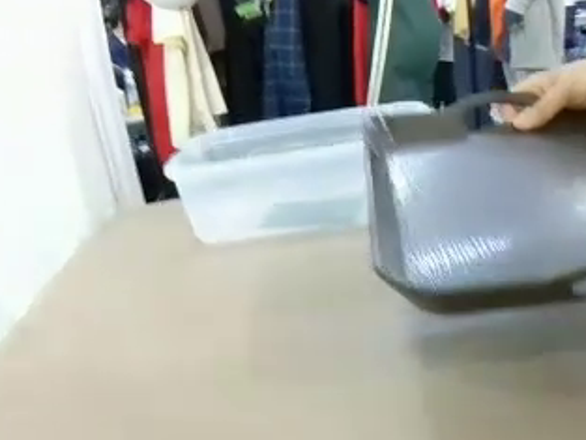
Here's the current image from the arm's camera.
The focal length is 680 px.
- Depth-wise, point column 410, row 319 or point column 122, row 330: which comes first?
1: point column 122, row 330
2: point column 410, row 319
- 2
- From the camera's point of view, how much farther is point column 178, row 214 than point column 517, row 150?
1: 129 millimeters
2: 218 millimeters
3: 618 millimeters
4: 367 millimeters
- 4
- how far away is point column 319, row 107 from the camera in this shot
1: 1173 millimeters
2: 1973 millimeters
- 2
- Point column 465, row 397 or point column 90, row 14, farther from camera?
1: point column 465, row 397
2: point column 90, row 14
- 2
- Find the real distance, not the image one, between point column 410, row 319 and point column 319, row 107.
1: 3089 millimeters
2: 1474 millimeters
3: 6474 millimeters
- 2
